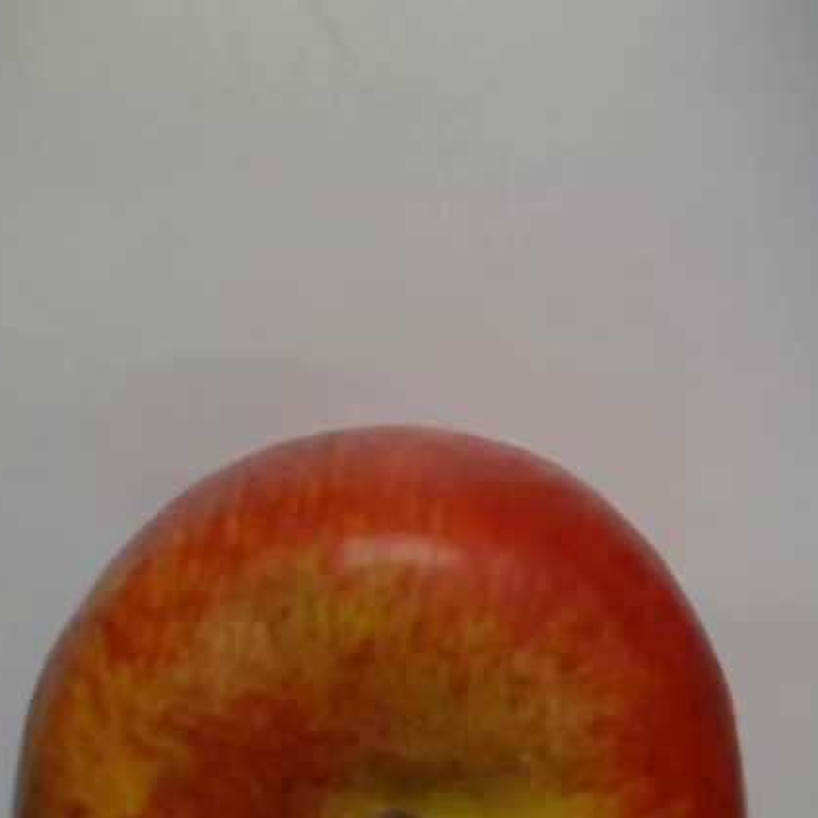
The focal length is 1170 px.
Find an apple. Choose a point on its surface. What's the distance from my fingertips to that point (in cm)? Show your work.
Where the fingertips would meet: pixel (446, 775), depth ≈ 12.0 cm
Apple: pixel (377, 659), depth ≈ 10.8 cm
Forward = object depth − fingertip depth = 10.8 − 12.0 = -1.2 cm
Right of the fingertips ≈ -0.7 cm
Down from the fingertips ≈ -1.4 cm
Distance = √(forward² + right² + down²) = √((-1.2)² + (-0.7)² + (-1.4)²) = 2.0 cm
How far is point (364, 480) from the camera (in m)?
0.115
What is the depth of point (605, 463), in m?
0.174
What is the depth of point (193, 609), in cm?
10.9
